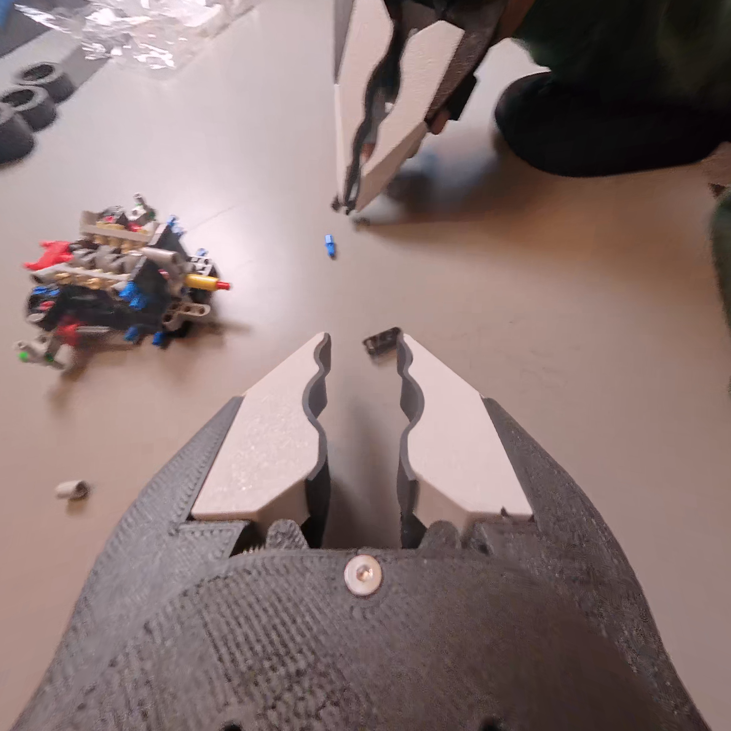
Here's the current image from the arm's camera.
What depth does the camera see the spot at (361, 197) at? Roughly is fine. Answer in a sentence.
Looking through the camera, the spot at (361, 197) is about 8 inches away.
What depth does the camera see the spot at (498, 291) at? Roughly is fine. Answer in a sentence.
Looking through the camera, the spot at (498, 291) is about 8 inches away.
What depth does the camera see the spot at (71, 302) at? Roughly is fine. Answer in a sentence.
Looking through the camera, the spot at (71, 302) is about 7 inches away.
What depth does the camera see the spot at (680, 621) at? Roughly is fine. Answer in a sentence.
Looking through the camera, the spot at (680, 621) is about 5 inches away.
What depth does the camera see the spot at (548, 399) at? Roughly is fine. Answer in a sentence.
Looking through the camera, the spot at (548, 399) is about 7 inches away.
is the camera less than 0.7 inches away from the spot at (303, 710)
No
Is distance camera to the spot at (473, 502) smaller than 1 inch?
No
Give the 3D distance separating the spot at (680, 621) and the spot at (303, 710). Roughly is fine. Answer in a sentence.
distance from the spot at (680, 621) to the spot at (303, 710) is roughly 7 inches
